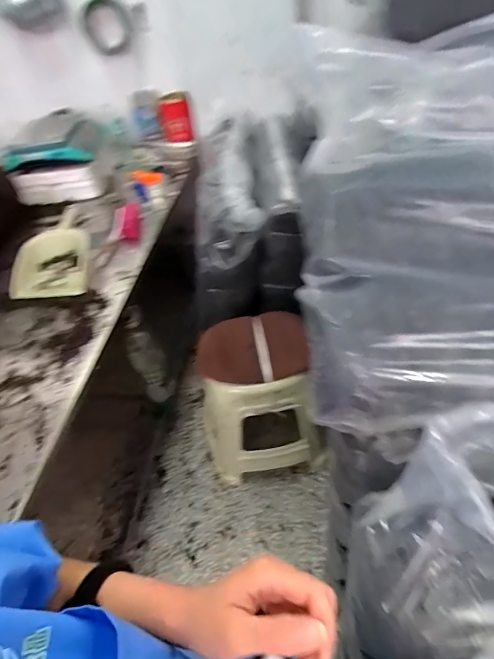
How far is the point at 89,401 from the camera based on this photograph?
5.830 feet

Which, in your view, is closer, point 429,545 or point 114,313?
point 429,545

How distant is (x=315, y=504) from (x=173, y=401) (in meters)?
0.80

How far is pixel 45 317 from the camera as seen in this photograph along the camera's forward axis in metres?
1.18

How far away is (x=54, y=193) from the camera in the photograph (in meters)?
1.84

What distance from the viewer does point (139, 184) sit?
6.099ft

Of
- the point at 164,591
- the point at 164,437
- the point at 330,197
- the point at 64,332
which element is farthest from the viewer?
the point at 164,437

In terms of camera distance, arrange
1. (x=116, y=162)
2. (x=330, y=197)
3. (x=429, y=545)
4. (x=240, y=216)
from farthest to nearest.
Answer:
1. (x=116, y=162)
2. (x=240, y=216)
3. (x=330, y=197)
4. (x=429, y=545)

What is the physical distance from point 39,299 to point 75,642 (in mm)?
1198

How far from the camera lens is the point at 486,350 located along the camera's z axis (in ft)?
1.69

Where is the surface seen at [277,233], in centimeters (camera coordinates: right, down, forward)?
(10.2, -32.2, 129.8)

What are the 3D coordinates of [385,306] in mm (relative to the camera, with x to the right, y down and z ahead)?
(192, -32, 539)

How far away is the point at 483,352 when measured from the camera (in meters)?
0.52

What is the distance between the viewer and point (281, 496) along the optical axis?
1437mm

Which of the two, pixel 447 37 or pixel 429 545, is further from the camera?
pixel 447 37

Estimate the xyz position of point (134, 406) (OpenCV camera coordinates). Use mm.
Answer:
(-507, 348, 1756)

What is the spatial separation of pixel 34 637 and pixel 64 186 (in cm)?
194.4

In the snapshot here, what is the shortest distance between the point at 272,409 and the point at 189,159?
5.370 ft

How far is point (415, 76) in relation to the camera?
0.64 metres

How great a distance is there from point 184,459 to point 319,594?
143.5 cm

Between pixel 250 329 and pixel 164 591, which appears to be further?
pixel 250 329

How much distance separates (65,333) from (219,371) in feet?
1.68

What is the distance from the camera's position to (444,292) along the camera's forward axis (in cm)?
54.3
